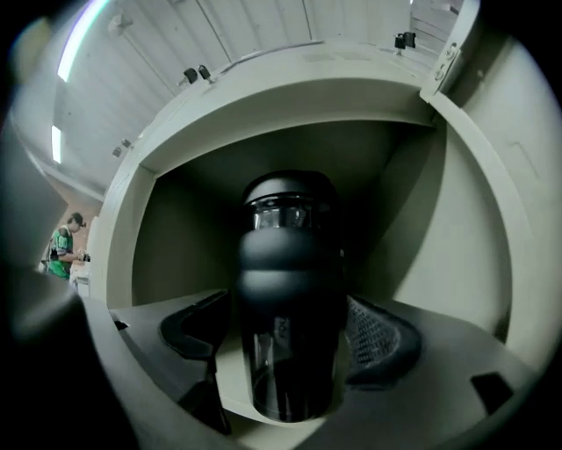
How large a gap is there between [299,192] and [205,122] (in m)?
0.088

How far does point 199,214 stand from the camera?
0.159 meters

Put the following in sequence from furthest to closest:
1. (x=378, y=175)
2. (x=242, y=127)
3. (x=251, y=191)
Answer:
1. (x=378, y=175)
2. (x=251, y=191)
3. (x=242, y=127)

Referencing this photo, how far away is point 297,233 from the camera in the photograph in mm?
89

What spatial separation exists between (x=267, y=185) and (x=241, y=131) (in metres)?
0.044

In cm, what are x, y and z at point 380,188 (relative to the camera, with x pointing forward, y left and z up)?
(15.5, -13.4, 5.1)

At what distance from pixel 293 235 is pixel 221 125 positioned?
0.312ft

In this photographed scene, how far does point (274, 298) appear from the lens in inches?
3.22

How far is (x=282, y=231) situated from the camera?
9.1 centimetres

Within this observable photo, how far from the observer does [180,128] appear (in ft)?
0.249

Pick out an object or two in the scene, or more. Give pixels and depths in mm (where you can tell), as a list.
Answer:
- dark bottle (286, 264): 84 mm
- locker (421, 228)

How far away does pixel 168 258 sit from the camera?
117mm

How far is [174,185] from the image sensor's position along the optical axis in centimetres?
13.0

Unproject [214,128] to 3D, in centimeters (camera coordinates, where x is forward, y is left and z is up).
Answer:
(7.9, 5.1, 7.1)

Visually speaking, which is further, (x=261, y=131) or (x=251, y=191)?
(x=251, y=191)

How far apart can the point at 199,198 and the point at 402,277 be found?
26.8 cm

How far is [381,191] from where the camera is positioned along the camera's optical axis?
0.154m
